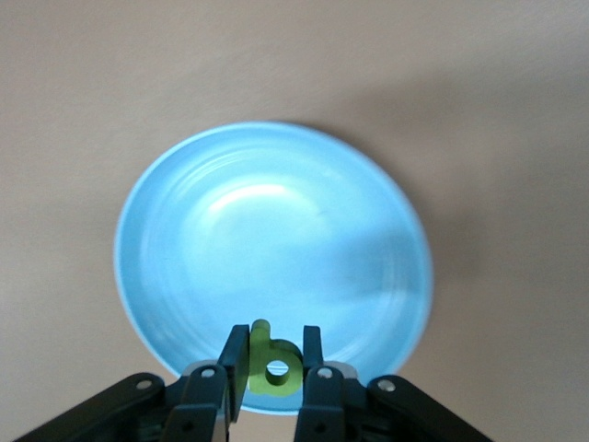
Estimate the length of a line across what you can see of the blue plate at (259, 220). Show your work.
Actual size ~ 19.3 cm
Edge pixels: (115, 243), (429, 257)
Size in the image = sqrt((429 - 115)**2 + (257 - 243)**2) = 314 px
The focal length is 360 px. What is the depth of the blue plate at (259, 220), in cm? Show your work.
Distance from the camera = focal length * actual size / size in the image = 360 * 19.3 / 314 = 22.1 cm
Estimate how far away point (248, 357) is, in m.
0.152
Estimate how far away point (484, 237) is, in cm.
21.9
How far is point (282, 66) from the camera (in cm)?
20.8
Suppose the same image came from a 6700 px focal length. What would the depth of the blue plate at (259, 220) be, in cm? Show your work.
Distance from the camera = focal length * actual size / size in the image = 6700 * 19.3 / 314 = 411.8 cm
